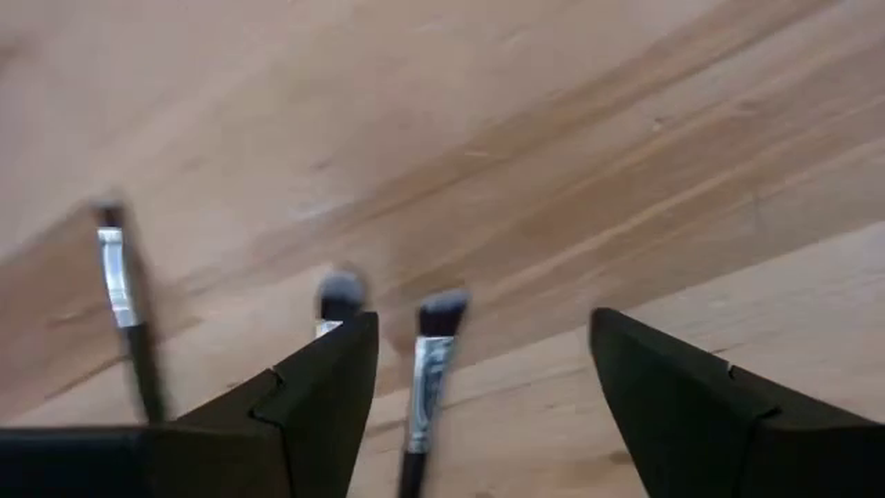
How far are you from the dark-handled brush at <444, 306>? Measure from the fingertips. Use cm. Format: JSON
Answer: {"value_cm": 1.4}
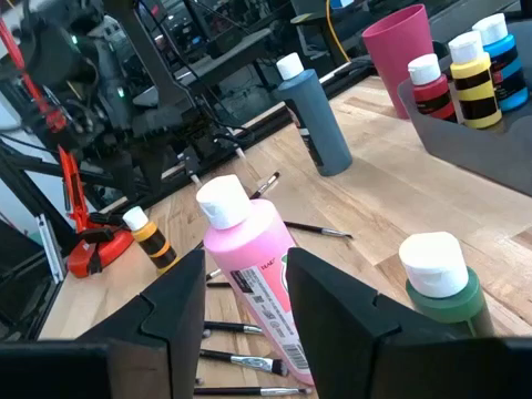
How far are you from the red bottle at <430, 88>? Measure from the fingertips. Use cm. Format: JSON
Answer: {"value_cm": 37.4}
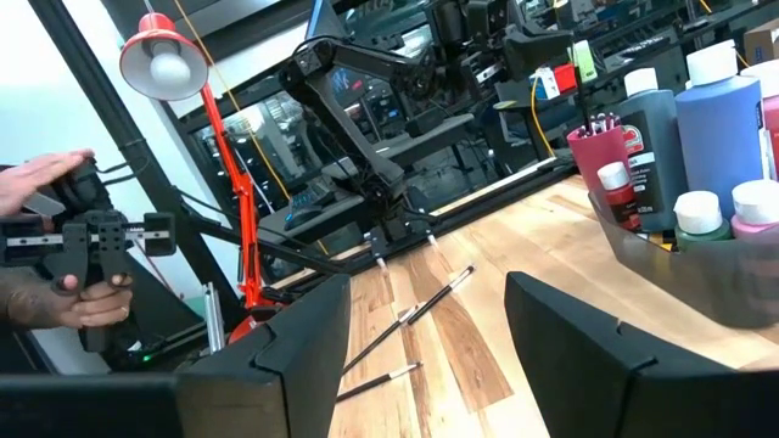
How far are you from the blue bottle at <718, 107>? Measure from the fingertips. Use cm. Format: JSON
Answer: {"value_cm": 29.6}
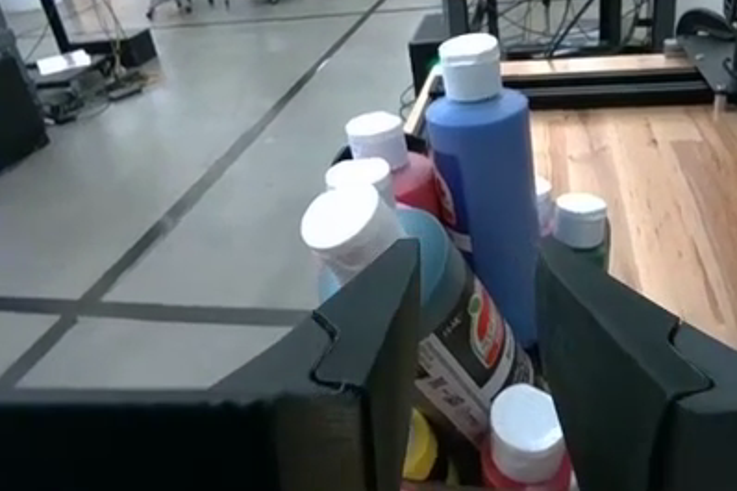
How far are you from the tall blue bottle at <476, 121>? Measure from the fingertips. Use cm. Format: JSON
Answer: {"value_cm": 16.7}
